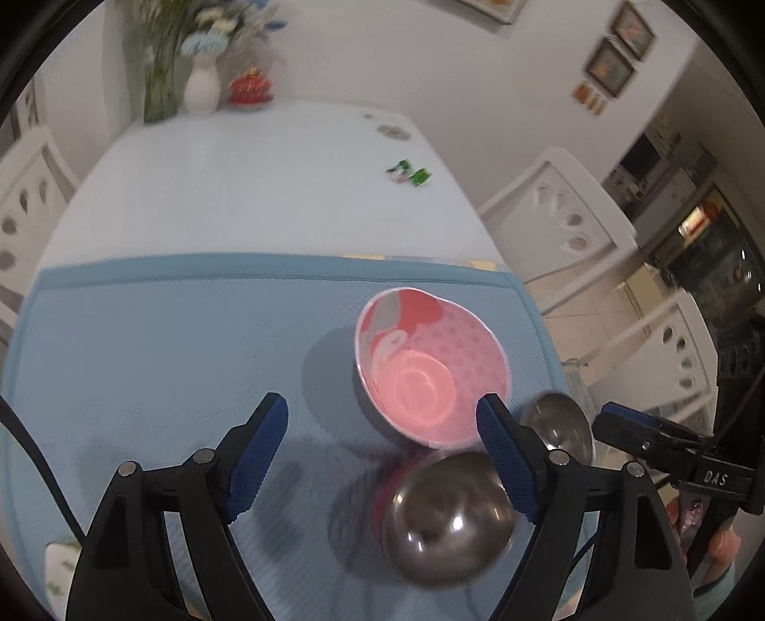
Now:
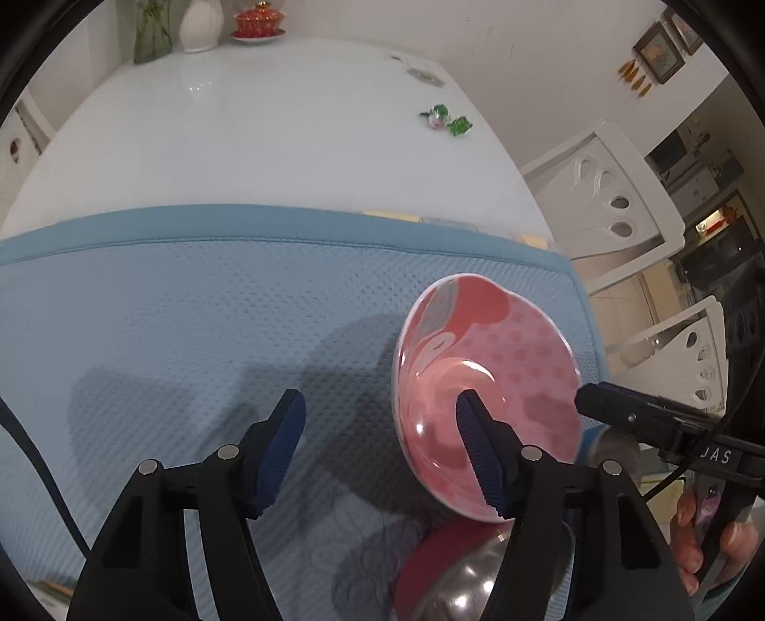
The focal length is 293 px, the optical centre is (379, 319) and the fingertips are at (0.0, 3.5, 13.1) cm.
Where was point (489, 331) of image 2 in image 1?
[432, 329]
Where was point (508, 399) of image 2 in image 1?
[456, 379]
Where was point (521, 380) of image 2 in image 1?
[463, 364]
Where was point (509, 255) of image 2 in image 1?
[459, 277]
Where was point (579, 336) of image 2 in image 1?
[525, 335]
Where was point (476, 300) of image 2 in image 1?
[416, 306]
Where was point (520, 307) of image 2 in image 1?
[451, 308]
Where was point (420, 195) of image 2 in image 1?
[385, 239]
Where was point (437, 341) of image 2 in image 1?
[393, 337]
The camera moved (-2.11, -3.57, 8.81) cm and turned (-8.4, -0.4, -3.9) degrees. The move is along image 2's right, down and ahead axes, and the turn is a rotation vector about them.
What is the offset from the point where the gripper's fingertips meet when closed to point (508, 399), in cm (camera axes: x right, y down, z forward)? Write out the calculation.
Same point in image 1: (456, 379)
Lens distortion: small
With the camera's turn undone = (456, 379) rotated by (8.4, 0.4, 3.9) degrees = (454, 340)
Parallax in y = 340 - 399 = -59 px
Pixels from centre = 340 - 319 = 21 px
Depth = (focal length · move down - pixels from centre · move ahead) / parallax = (293 · (-3.57) - 21 · 8.81) / (-59) = (-1046.01 - 185.01) / (-59) = -1231.02 / (-59) = 20.9 cm
Right of the camera ≈ 10.2 cm
Down from the camera ≈ 6.3 cm
From the fingertips = (right, down, depth) - fingertips = (10.2, 6.3, 20.9) - (0.0, 3.5, 13.1) = (10.2, 2.8, 7.8) cm
Would closing now pinch that exact spot? no
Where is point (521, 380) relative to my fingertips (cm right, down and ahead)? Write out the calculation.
Same point in image 1: (463, 364)
Lens distortion: too large to triangulate
Depth by eye ≈ 19.5 cm
Right of the camera ≈ 10.5 cm
Down from the camera ≈ 4.5 cm
From the fingertips = (right, down, depth) - fingertips = (10.5, 4.5, 19.5) - (0.0, 3.5, 13.1) = (10.5, 1.0, 6.4) cm
Would closing now pinch that exact spot? no
